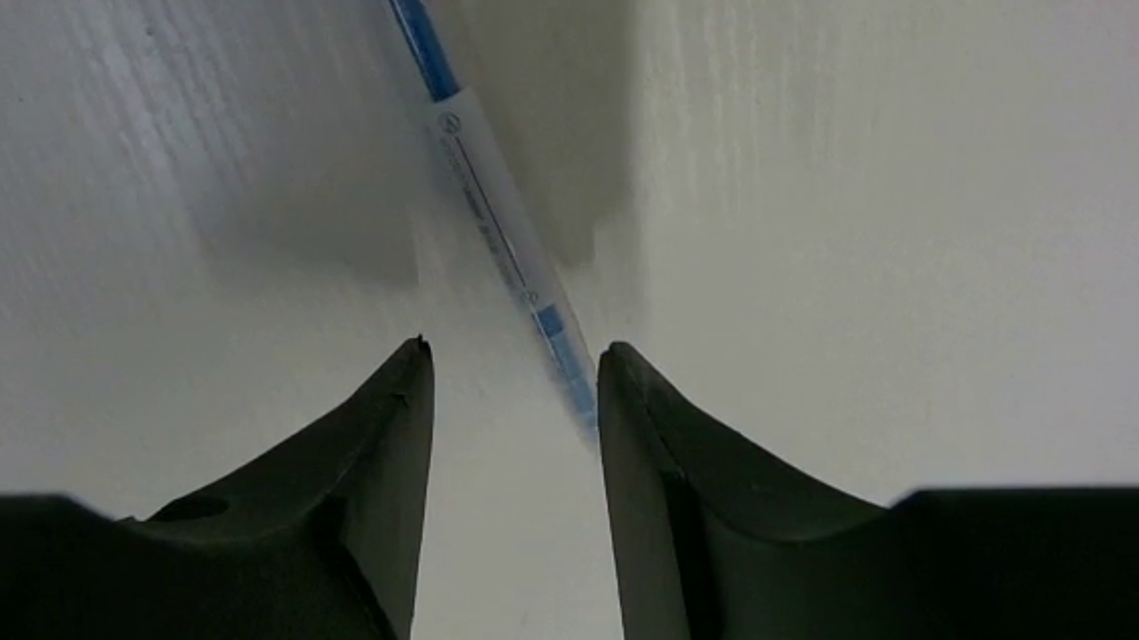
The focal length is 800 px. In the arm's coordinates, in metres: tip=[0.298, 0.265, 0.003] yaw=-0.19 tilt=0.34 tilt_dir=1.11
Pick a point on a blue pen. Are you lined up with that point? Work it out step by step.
Blue pen: pixel (459, 127)
Spot straight below the gripper: (506, 297)
Error right in the picture ≈ -0.008 m
Error up in the picture ≈ 0.038 m
Picture right, in the arm's axes = (cos(yaw), sin(yaw)) = (cos(-0.19), sin(-0.19)) = (0.982, -0.189)
Picture up, in the arm's axes = (-sin(yaw), cos(yaw)) = (0.189, 0.982)
Move = error right × picture right + error up × picture up = -0.008 × (0.982, -0.189) + 0.038 × (0.189, 0.982) = (-0.001, 0.039) m
Target = tip + move = (0.298, 0.265) + (-0.001, 0.039) = (0.297, 0.304) m
Length of the move = √((-0.001)² + 0.039²) = 0.039 m
Lined up (within 0.02 m)? 0.039 ≥ 0.02, so no
